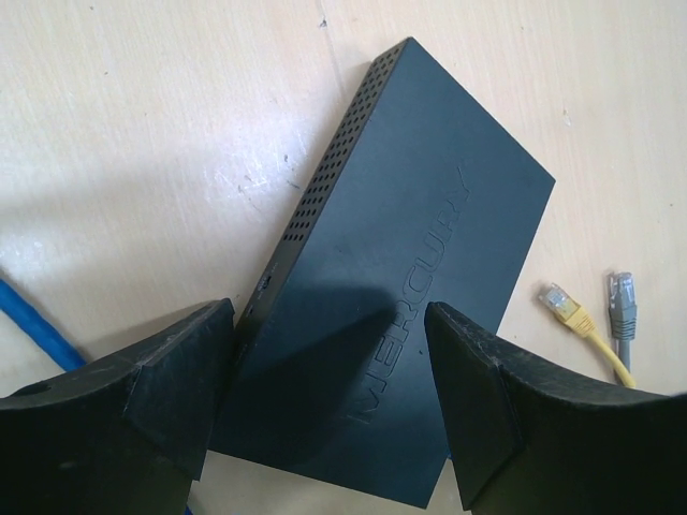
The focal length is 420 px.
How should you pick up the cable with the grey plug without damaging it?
I should grip it gently by the plug body, without squeezing the clear tip or yanking on the wire.
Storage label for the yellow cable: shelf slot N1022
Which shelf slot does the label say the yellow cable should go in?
Shelf slot N1022
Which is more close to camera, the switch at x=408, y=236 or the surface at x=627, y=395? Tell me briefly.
The surface at x=627, y=395, by the look of it.
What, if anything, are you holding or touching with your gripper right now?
A dark flat box marked MERCURY is between my fingers, but I can't tell for sure whether they are touching it.
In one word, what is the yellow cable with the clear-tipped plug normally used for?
Networking
